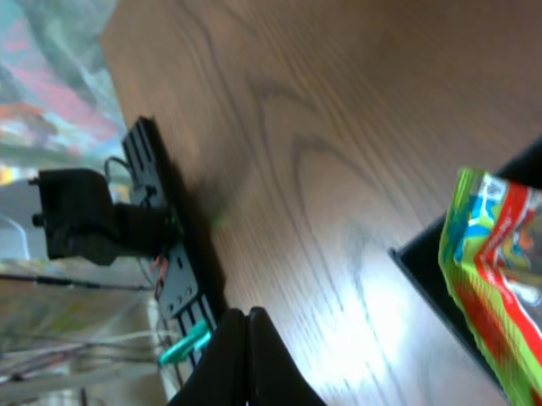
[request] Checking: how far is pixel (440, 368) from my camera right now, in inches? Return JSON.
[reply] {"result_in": 10.1}
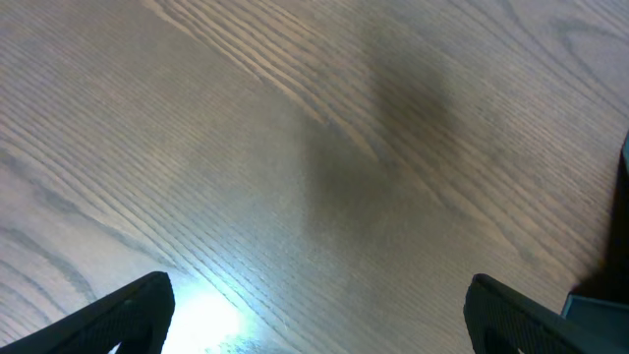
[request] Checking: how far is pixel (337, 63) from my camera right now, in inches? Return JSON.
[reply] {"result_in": 12.7}
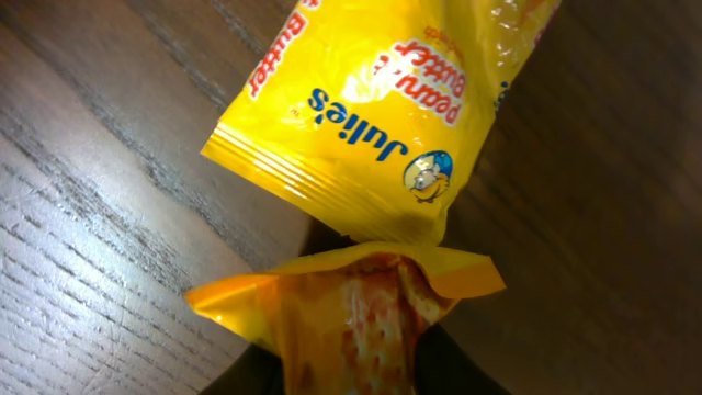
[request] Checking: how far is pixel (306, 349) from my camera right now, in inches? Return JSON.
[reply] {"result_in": 2.8}
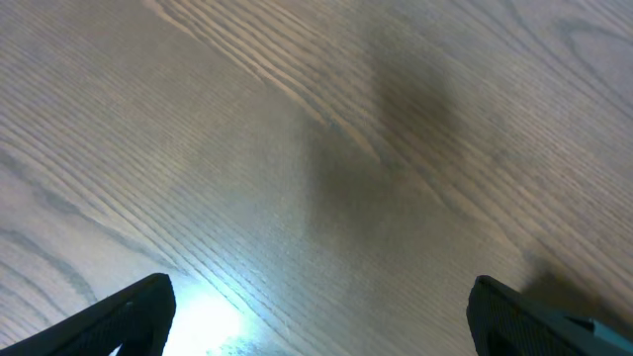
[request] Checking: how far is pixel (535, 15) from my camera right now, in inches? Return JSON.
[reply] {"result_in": 13.9}
